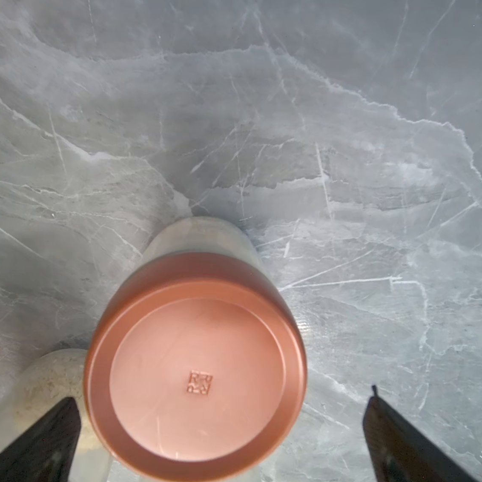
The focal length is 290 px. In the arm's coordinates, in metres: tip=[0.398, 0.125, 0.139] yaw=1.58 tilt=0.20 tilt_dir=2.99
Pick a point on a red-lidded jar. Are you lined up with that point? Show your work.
Red-lidded jar: at (196, 376)
Where the gripper would land: (222, 384)
Error right in the image: about -0.009 m
Error up in the image: about 0.003 m
Image right, in the arm's axes = (cos(yaw), sin(yaw)) = (cos(1.58), sin(1.58)) = (-0.009, 1.000)
Image up, in the arm's axes = (-sin(yaw), cos(yaw)) = (-1.000, -0.009)
Move = error right * image right + error up * image up = -0.009 * (-0.009, 1.000) + 0.003 * (-1.000, -0.009) = (-0.003, -0.009) m
Target = tip + move = (0.398, 0.125) + (-0.003, -0.009) = (0.395, 0.116) m
Distance to move = sqrt((-0.003)^2 + (-0.009)^2) = 0.009 m
Lined up (within 0.02 m)? 0.009 < 0.02, so yes
